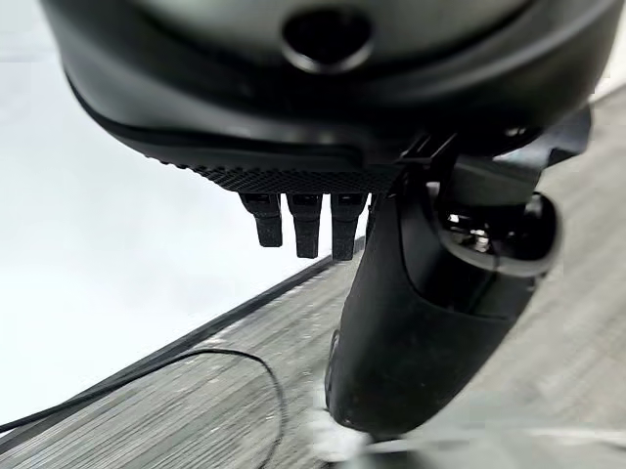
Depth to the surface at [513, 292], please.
~6.0 cm
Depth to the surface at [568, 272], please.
~64.1 cm
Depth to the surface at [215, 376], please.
~51.4 cm
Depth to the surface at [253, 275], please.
~56.4 cm
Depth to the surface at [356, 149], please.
~5.6 cm
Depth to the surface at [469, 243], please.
~6.2 cm
